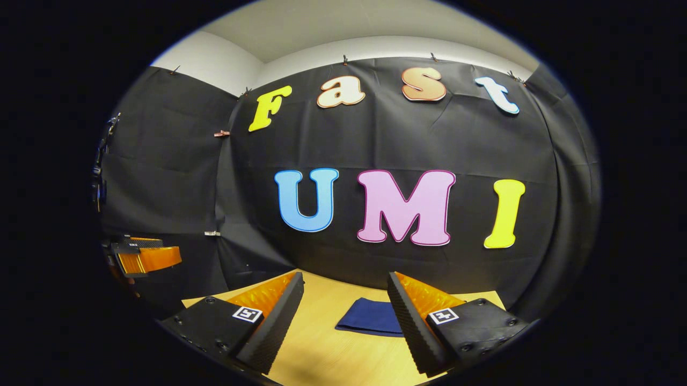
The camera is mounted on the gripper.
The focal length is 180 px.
Which of the two, the spot at 430,149 or the spot at 389,235, is further from the camera?
the spot at 389,235
Which of the two, the spot at 249,127 or the spot at 397,239, is further from the camera?
the spot at 249,127
Which of the two, the spot at 367,232 or the spot at 289,313, is further from the camera?
the spot at 367,232
What's the straight distance from the spot at 389,235 over to the spot at 202,229, in cm?
about 94.8cm
